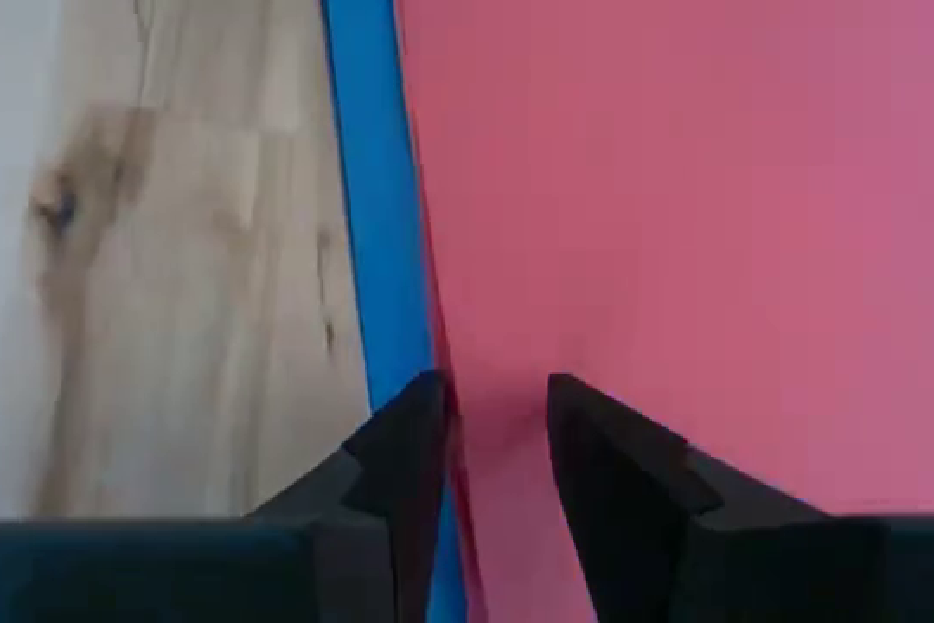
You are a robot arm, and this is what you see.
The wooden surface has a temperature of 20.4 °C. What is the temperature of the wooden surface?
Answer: 20.4 °C
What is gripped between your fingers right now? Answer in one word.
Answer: Nothing
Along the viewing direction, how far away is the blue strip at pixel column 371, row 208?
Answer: 4.4 inches
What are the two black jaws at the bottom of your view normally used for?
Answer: They are used for grasping and picking up objects.
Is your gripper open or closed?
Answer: The gripper is open, with a gap between its fingertips.
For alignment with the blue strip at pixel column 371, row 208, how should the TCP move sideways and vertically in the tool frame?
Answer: left by 1.0 inches; up by 1.4 inches
